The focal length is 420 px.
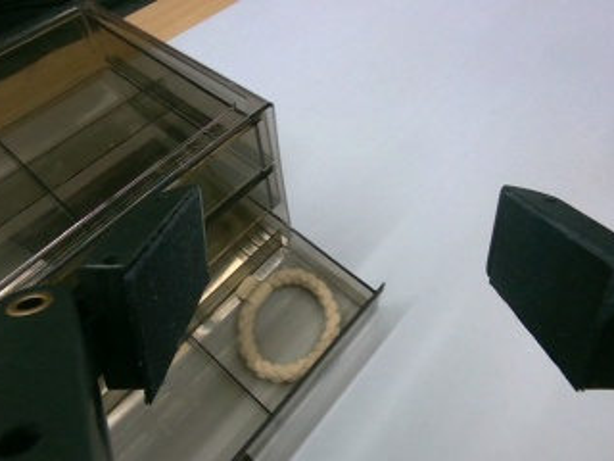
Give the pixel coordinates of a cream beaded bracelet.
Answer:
(288, 323)

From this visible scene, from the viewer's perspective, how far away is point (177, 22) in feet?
1.338

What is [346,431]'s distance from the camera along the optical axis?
19.7 centimetres

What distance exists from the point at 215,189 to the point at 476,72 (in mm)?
267

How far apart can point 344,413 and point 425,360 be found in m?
0.049

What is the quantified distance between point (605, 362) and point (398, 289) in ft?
0.526

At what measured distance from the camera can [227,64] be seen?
14.06 inches

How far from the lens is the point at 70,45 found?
0.216m

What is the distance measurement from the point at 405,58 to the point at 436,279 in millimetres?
209

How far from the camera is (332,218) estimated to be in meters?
0.266

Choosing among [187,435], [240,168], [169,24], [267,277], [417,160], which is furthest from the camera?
[169,24]

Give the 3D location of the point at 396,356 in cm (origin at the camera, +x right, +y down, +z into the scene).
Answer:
(4.6, 6.5, 21.5)

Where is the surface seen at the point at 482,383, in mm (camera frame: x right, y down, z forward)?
(88, 76, 205)

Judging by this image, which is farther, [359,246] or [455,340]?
[359,246]

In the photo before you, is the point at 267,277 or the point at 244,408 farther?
the point at 267,277

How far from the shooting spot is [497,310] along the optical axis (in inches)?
8.85

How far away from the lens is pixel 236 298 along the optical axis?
0.770 ft

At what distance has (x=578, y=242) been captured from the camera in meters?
0.077
